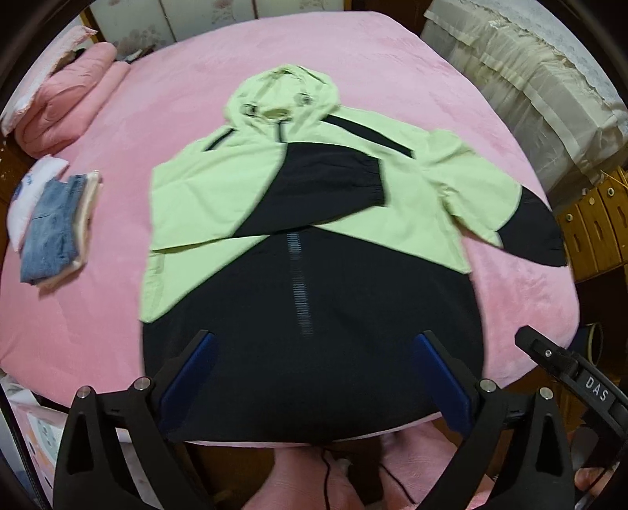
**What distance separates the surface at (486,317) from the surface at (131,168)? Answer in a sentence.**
That's roughly 86.4 cm.

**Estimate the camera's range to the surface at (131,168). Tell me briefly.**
Roughly 46.7 cm.

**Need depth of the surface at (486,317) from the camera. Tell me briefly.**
About 33.9 cm from the camera.

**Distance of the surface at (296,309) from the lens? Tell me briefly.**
Maybe 35.6 cm.

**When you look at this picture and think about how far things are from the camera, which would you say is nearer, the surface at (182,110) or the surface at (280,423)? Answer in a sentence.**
Pretty sure it's the surface at (280,423).

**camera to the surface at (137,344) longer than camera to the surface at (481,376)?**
Yes

